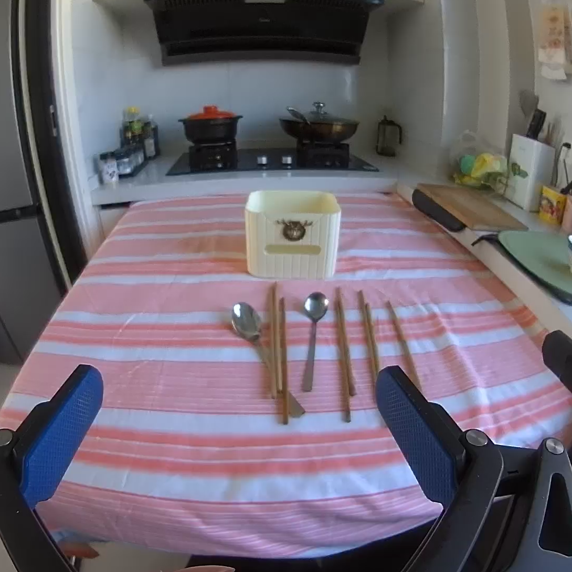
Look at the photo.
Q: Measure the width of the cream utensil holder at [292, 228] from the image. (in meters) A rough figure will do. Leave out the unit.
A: 0.16
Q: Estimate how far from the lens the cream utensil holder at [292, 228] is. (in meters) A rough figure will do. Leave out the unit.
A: 0.52
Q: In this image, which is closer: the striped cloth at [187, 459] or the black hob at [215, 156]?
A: striped cloth
